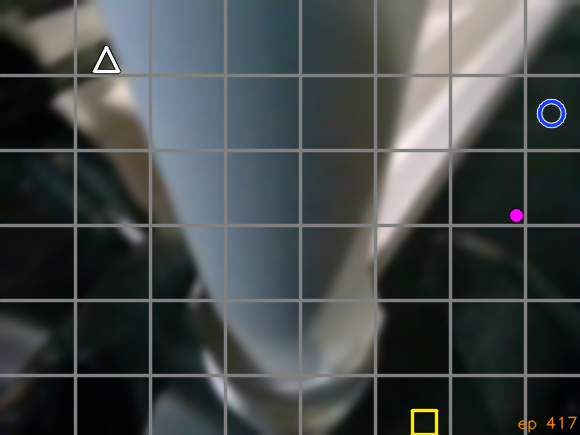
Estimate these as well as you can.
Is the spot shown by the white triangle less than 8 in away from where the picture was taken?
Nope.

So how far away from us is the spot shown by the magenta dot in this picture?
7.5 in.

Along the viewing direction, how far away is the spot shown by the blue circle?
9.9 in.

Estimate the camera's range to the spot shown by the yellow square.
5.0 in.

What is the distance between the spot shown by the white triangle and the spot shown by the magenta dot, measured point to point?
11.9 in.

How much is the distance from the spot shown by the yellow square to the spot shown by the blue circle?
9.4 in.

